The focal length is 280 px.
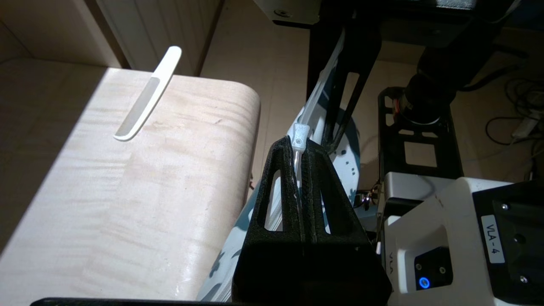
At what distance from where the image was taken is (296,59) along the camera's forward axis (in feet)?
4.948

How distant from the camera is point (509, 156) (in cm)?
129.9

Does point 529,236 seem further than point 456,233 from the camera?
No

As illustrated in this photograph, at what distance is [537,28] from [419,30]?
1.588 meters

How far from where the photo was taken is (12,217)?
280mm

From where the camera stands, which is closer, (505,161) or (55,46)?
(55,46)

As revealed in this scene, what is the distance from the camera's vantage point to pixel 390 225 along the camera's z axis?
47.6 centimetres

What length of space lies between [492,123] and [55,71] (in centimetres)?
175.6

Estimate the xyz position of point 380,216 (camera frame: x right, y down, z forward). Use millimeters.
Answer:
(210, 113, 528)

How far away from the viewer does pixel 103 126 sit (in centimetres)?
33.7

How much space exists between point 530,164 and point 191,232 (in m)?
1.654

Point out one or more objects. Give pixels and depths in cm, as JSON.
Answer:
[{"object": "table", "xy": [106, 204], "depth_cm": 29.1}, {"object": "white slider", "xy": [299, 137], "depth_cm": 11.8}, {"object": "off-white comb", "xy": [146, 95], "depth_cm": 36.0}]

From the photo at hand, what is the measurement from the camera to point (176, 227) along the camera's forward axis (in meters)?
0.283

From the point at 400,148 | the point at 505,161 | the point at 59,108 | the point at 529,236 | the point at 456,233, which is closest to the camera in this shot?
the point at 529,236

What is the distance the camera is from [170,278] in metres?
0.260

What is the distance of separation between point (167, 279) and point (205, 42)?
4.635 feet

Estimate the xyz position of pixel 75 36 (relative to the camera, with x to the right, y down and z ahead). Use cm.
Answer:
(-24.9, -15.4, 34.3)

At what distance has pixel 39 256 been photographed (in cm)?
26.3
